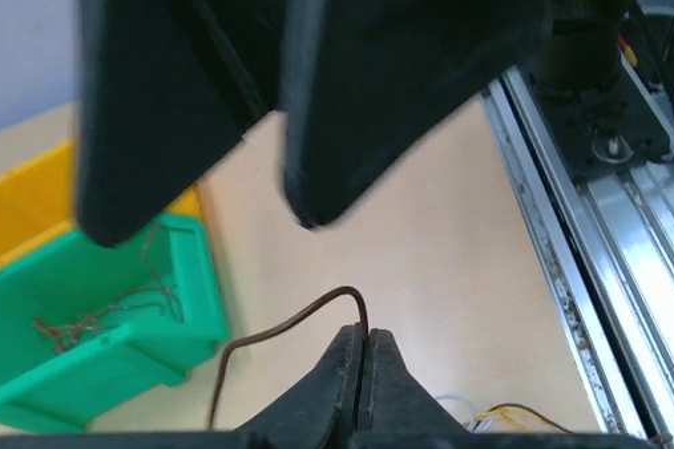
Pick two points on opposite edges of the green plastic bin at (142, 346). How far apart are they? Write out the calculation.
True size ≈ 13.6 cm
Edge pixels: (61, 237), (102, 413)
Size in the image = √((102 − 61)² + (413 − 237)²) = 181 px
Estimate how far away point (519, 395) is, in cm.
31.2
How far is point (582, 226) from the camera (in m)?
0.35
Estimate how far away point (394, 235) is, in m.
0.40
